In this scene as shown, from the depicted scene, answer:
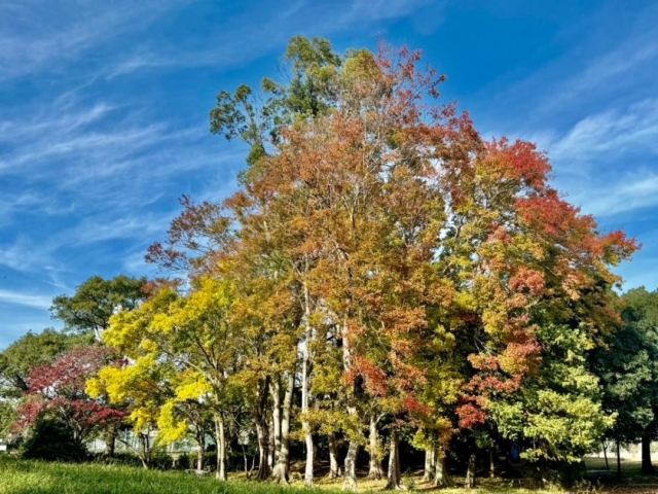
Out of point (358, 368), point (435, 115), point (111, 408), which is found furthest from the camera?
point (111, 408)

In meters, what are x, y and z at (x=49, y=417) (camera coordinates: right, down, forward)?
(-13.98, 8.52, 25.50)

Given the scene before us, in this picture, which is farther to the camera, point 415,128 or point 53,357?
point 53,357

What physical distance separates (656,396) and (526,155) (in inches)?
574

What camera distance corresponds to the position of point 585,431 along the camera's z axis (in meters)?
17.5

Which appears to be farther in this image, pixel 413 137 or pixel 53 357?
pixel 53 357

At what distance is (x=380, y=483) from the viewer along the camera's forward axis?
813 inches

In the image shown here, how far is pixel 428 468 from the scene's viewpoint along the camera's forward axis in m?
22.8

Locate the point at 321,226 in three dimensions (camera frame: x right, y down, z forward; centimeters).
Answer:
(-28, -72, 1833)

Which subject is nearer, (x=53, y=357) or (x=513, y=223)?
(x=513, y=223)

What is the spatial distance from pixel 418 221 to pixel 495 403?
7.20 metres

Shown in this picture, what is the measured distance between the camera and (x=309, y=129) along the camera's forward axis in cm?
2091

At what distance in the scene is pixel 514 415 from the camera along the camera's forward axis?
18.5 meters

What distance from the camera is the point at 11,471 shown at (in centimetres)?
741

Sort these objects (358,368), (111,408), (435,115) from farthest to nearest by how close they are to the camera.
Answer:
1. (111,408)
2. (435,115)
3. (358,368)

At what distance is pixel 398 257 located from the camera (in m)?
16.6

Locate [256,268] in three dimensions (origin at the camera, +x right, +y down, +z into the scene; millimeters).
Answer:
(-3087, 898, 21688)

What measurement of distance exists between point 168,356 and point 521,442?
1670 centimetres

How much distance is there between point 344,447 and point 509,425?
14.8 metres

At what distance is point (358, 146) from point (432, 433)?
10863mm

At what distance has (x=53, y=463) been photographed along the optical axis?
31.7ft

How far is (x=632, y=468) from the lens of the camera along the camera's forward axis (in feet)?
118

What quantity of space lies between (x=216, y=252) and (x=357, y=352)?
920 centimetres
